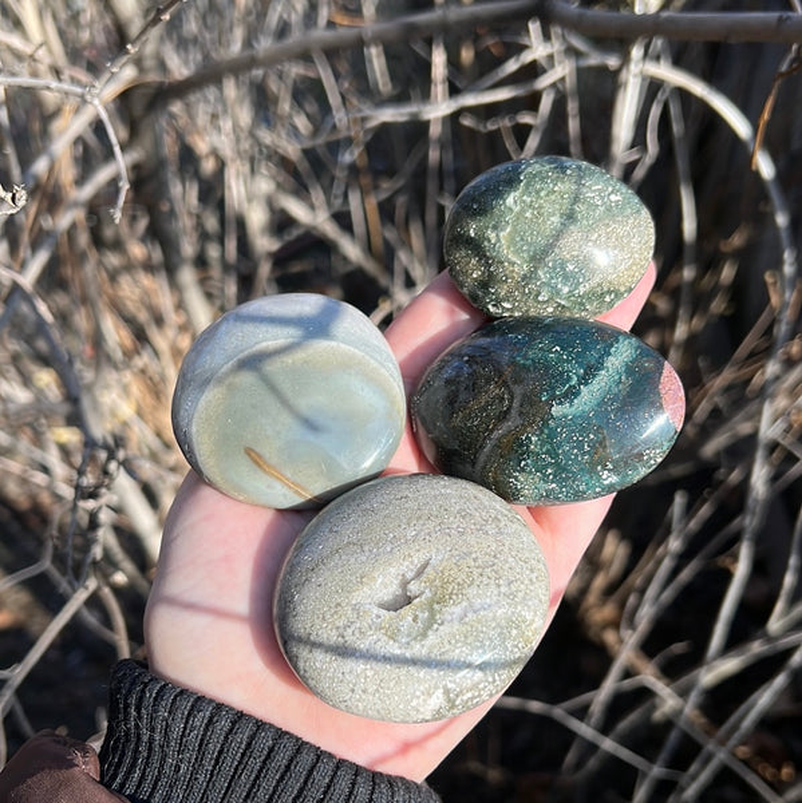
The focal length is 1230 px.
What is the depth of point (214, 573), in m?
0.308
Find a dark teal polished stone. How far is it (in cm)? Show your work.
Pixel: (548, 408)
Edge pixels: (411, 411), (682, 406)
Span in pixels = √((682 - 411)² + (411 - 406)²) = 271 px
Actual span ≈ 6.8 cm
Distance from the camera = focal length · actual span / span in pixels = 1230 · 6.8 / 271 = 30.9 cm
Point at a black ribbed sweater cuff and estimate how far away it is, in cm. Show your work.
Pixel: (221, 752)
Edge pixels: (109, 726), (435, 800)
Span in pixels = √((435 - 109)² + (800 - 726)²) = 334 px
Actual span ≈ 7.8 cm
Distance from the camera = focal length · actual span / span in pixels = 1230 · 7.8 / 334 = 28.7 cm
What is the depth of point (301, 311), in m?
0.314
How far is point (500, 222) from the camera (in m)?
0.325
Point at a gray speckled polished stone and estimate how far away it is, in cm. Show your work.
Pixel: (411, 598)
Edge pixels: (280, 641), (542, 558)
Span in pixels = √((542 - 280)² + (641 - 558)²) = 275 px
Actual span ≈ 6.4 cm
Distance from the camera = focal length · actual span / span in pixels = 1230 · 6.4 / 275 = 28.6 cm
